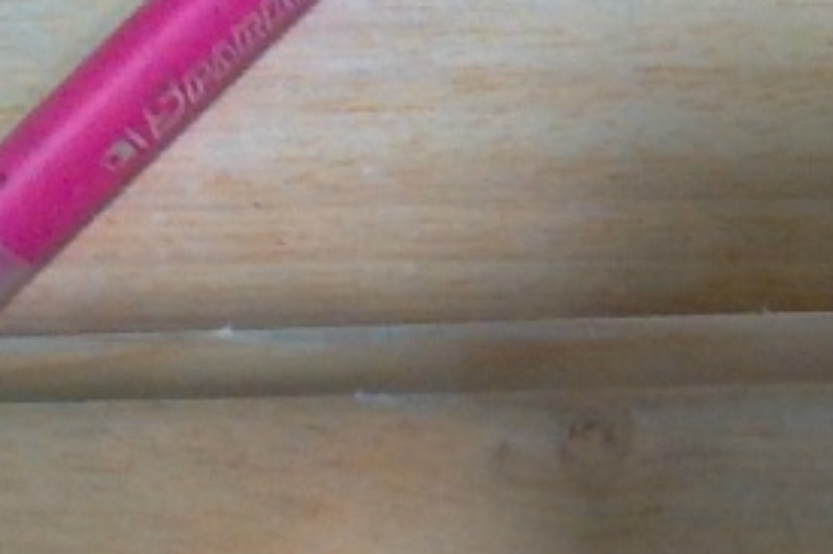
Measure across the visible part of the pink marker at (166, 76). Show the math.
True size: about 1.3 cm
Endpoints: (120, 29), (198, 109)
Size in pixels = sqrt((198 - 120)^2 + (109 - 29)^2) = 112 px
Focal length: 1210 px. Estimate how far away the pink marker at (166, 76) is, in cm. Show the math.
Distance from the camera = focal length * true size / size in pixels = 1210 * 1.3 / 112 = 14.0 cm
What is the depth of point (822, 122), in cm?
15.2
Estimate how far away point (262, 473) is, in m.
0.073
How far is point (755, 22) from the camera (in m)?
0.156
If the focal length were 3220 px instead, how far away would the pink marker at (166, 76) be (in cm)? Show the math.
Distance from the camera = focal length * true size / size in pixels = 3220 * 1.3 / 112 = 37.4 cm
